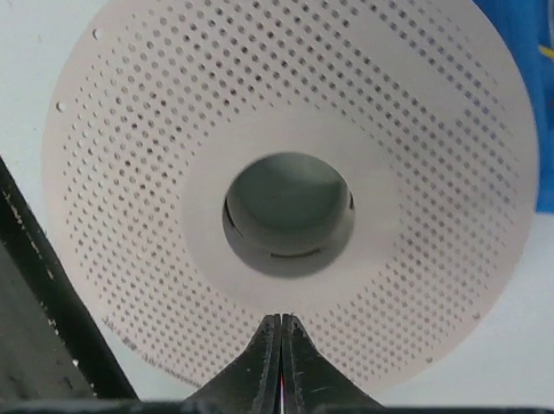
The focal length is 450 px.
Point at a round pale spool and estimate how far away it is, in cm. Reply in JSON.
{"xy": [182, 89], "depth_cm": 16.0}
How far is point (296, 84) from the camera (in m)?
0.16
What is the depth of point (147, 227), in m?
0.18
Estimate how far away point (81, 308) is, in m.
0.28
